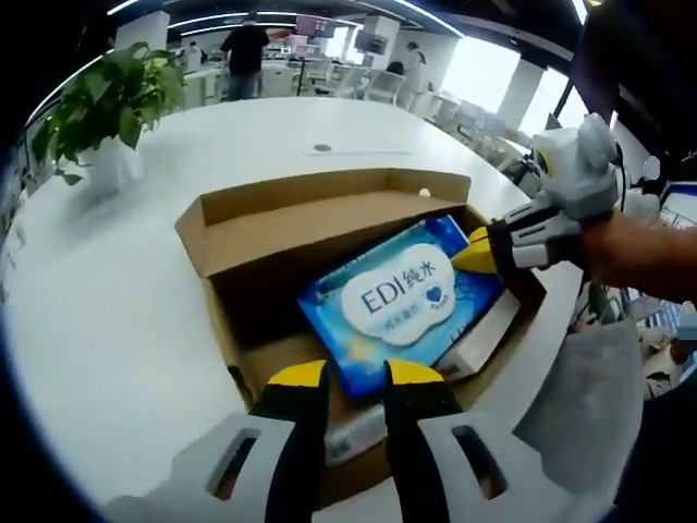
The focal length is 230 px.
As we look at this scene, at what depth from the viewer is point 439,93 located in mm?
3651

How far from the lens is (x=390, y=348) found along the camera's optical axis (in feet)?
0.544

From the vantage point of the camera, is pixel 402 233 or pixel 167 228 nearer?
pixel 402 233

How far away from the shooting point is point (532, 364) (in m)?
0.231

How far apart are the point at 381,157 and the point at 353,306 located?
42.8 cm

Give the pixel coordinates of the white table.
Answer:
(120, 326)

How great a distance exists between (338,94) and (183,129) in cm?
204.6

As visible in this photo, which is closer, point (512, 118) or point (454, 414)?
point (454, 414)

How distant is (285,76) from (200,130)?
2595 millimetres

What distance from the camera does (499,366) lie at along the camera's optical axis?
139 mm

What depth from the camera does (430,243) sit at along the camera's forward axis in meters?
0.214

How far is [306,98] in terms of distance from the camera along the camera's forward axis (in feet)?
2.604

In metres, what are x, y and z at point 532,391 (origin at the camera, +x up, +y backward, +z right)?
(-0.178, -0.203, 0.236)

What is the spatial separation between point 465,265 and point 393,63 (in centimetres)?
313.8

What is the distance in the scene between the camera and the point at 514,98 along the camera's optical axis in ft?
9.720

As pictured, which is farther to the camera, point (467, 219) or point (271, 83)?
point (271, 83)

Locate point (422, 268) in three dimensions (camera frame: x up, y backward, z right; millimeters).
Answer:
(-8, -198, 57)

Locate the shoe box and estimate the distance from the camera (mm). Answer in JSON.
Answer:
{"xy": [327, 234], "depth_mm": 175}

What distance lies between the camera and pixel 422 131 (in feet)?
2.554
